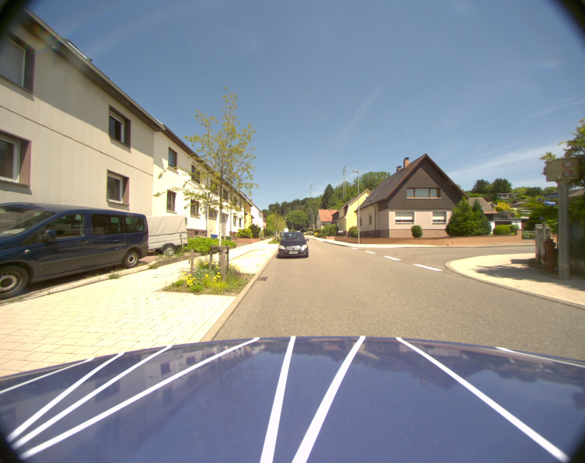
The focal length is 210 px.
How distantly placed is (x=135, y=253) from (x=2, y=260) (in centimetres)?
333

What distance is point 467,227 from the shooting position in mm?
19928

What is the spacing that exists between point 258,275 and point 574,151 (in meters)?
9.84

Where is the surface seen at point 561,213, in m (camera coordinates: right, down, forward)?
(7.12, -0.52, 5.46)

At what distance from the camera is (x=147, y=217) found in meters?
11.2

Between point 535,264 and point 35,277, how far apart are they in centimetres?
1548

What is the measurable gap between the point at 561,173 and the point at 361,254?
31.0 ft

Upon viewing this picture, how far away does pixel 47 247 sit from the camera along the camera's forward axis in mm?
4436

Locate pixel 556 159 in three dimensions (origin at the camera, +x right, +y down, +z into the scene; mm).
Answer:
(7507, -2118, 5870)

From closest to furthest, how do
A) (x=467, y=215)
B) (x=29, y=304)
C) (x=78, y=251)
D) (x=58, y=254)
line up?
(x=29, y=304) → (x=58, y=254) → (x=78, y=251) → (x=467, y=215)

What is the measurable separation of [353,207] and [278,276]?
38.3 m

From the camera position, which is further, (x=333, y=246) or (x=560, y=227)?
(x=333, y=246)

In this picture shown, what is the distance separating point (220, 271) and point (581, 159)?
402 inches

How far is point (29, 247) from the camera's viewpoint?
412 centimetres

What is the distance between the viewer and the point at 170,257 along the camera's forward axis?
9.03 metres

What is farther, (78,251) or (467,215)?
(467,215)

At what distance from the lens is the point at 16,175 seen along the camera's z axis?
6.04 m

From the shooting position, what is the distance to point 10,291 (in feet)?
13.0

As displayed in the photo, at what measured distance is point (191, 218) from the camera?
1650 centimetres

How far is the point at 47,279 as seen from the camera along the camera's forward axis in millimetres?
4530

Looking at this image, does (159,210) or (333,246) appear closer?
(159,210)

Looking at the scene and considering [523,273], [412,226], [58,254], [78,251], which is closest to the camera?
[58,254]

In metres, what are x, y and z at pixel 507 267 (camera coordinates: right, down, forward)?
(8.59, 1.35, 8.24)
